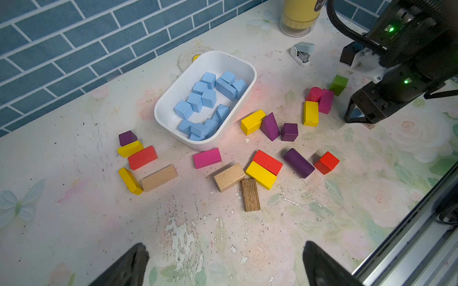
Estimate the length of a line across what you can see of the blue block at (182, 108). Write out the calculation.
Real span ≈ 4.1 cm
Endpoints: (177, 104), (190, 115)
Apparent span = √((190 - 177)² + (115 - 104)²) = 17 px
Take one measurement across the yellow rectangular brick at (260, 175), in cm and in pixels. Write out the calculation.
Real span ≈ 6.0 cm
Endpoints: (248, 167), (273, 184)
Apparent span = √((273 - 248)² + (184 - 167)²) = 30 px
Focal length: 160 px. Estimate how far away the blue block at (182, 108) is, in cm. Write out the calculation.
Distance = focal length · real span / apparent span = 160 · 4.1 / 17 = 38.6 cm
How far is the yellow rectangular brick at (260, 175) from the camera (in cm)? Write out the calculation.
Distance = focal length · real span / apparent span = 160 · 6.0 / 30 = 32.0 cm
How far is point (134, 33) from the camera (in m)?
0.454
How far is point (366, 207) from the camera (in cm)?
31.7
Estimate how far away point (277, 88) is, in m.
0.441
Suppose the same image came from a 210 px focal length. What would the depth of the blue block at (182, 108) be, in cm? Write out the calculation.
Distance = focal length · real span / apparent span = 210 · 4.1 / 17 = 50.6 cm
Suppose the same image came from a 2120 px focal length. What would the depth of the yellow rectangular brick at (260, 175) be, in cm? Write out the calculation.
Distance = focal length · real span / apparent span = 2120 · 6.0 / 30 = 424.0 cm
